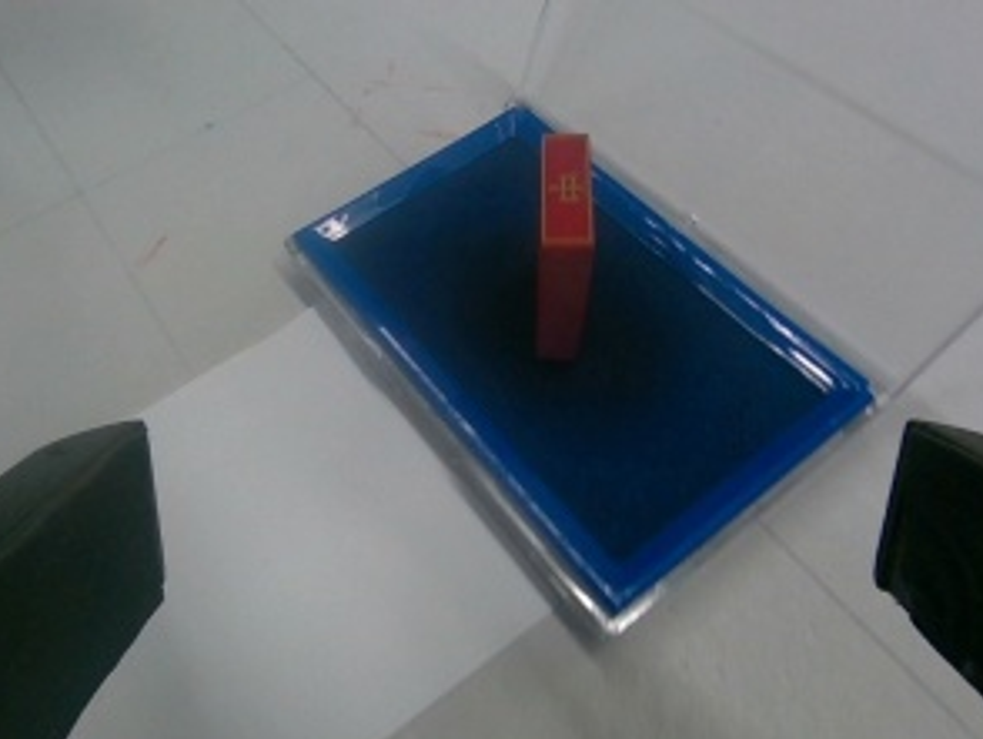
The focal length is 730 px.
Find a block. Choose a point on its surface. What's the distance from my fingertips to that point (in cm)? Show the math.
Where the fingertips would meet: pixel (507, 442), depth ≈ 11.2 cm
Block: pixel (566, 242), depth ≈ 14.2 cm
Ahead = object depth - fingertip depth = 14.2 - 11.2 = 3.0 cm
Right of the fingertips ≈ 1.4 cm
Down from the fingertips ≈ -3.7 cm
Total distance = √(ahead² + right² + down²) = √(3.0² + 1.4² + (-3.7)²) = 5.0 cm
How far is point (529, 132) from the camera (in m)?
0.22
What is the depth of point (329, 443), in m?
0.19
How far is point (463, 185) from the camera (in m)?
0.21
